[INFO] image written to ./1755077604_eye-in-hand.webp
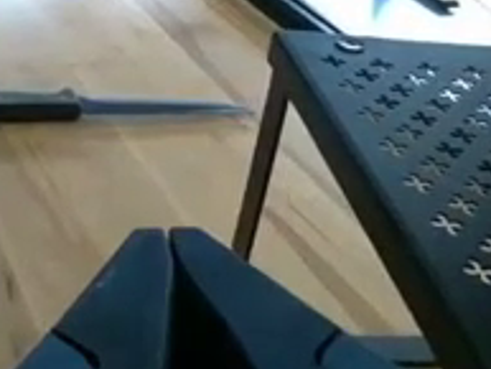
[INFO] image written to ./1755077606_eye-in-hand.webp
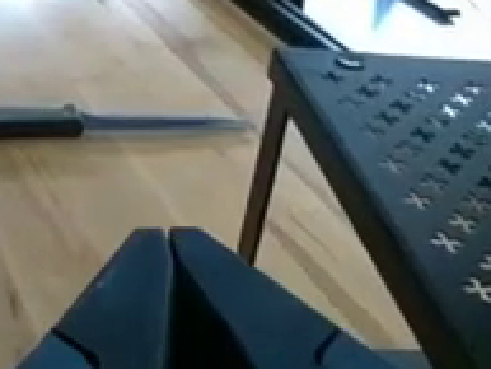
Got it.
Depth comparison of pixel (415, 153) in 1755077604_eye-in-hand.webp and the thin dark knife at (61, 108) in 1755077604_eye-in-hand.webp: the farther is the thin dark knife at (61, 108) in 1755077604_eye-in-hand.webp.
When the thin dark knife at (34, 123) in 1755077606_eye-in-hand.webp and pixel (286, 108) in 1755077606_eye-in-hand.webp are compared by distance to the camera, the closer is pixel (286, 108) in 1755077606_eye-in-hand.webp.
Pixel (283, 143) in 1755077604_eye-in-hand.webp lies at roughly 0.495 metres from the camera.
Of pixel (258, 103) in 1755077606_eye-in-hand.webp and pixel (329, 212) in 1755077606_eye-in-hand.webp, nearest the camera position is pixel (329, 212) in 1755077606_eye-in-hand.webp.
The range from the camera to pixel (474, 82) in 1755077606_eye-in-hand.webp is 0.285 metres.
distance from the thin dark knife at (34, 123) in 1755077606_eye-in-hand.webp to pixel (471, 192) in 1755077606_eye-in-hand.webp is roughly 0.293 metres
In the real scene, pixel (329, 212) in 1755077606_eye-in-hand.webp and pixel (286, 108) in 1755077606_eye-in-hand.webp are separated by 0.192 metres, point to point.
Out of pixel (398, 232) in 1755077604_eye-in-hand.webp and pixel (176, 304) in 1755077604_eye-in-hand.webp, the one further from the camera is pixel (398, 232) in 1755077604_eye-in-hand.webp.
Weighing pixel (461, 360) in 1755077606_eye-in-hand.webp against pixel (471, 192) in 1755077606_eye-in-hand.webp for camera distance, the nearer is pixel (461, 360) in 1755077606_eye-in-hand.webp.
